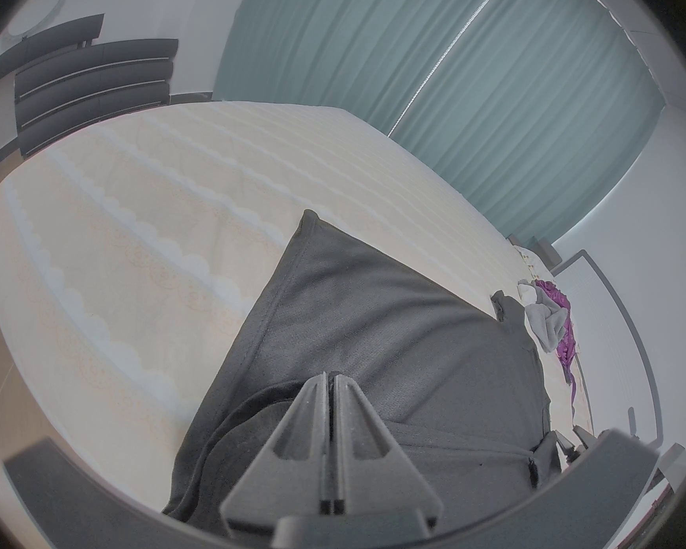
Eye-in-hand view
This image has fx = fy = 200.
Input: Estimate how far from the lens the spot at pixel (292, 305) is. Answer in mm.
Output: 150 millimeters
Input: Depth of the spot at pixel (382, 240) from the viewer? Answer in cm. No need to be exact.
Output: 28 centimeters
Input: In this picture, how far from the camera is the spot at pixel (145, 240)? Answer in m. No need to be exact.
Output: 0.12 meters
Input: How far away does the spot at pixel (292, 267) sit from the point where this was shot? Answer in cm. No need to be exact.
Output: 17 centimeters
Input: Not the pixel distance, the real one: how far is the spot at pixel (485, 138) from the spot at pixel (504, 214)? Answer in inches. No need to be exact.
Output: 26 inches
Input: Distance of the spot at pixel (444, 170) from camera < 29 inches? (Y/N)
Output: N
